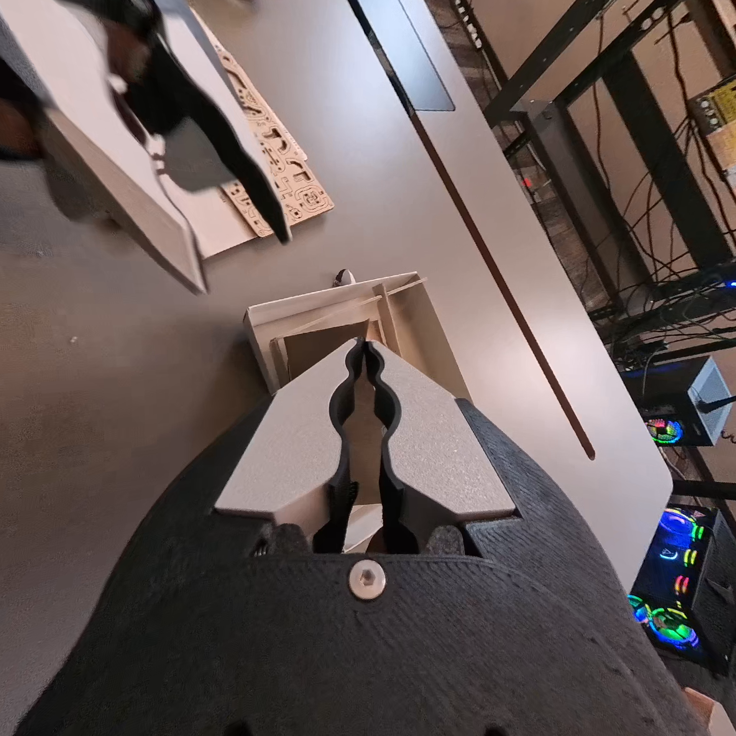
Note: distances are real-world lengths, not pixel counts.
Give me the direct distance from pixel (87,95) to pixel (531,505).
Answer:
18 cm
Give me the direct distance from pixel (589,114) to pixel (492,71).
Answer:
82 cm
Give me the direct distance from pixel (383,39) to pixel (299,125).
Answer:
25 cm
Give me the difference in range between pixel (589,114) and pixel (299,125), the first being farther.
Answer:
149 cm
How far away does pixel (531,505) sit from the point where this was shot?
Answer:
7 cm
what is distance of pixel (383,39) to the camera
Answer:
43 cm
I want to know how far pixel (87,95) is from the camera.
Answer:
10 cm
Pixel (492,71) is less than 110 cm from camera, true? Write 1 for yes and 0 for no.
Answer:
0
